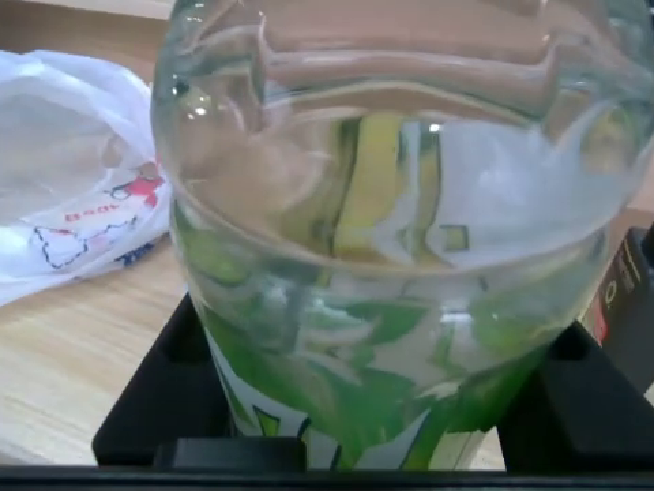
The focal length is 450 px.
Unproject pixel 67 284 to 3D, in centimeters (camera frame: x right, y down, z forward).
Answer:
(-21.2, 3.2, 36.3)

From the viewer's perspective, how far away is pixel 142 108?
49.9 cm

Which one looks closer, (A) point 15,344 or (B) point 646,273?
(B) point 646,273

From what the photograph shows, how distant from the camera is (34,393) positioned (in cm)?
28.0

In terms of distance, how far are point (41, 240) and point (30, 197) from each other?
0.144 metres

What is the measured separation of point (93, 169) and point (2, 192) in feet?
0.310

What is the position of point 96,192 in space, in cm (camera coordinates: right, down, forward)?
(-25.6, -5.8, 49.3)

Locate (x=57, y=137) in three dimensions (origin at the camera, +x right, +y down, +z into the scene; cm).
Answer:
(-31.5, -12.7, 51.9)

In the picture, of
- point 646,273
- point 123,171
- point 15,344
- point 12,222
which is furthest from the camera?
point 123,171

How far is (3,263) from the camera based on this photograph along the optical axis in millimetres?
347

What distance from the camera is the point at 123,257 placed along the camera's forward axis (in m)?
0.379

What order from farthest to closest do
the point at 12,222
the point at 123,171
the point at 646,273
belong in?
the point at 123,171 → the point at 12,222 → the point at 646,273

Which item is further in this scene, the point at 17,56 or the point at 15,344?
the point at 17,56

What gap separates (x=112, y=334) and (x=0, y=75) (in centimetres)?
30.7

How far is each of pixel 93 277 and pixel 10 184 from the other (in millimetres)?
205

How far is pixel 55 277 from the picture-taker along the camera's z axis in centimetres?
34.5

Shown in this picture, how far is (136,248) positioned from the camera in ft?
1.272

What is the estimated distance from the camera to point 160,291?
36.2 centimetres

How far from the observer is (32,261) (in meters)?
0.352

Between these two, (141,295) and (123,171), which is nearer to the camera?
(141,295)

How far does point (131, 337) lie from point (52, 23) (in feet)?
2.036

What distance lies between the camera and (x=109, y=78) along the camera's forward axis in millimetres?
494

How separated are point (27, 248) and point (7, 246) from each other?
0.053ft
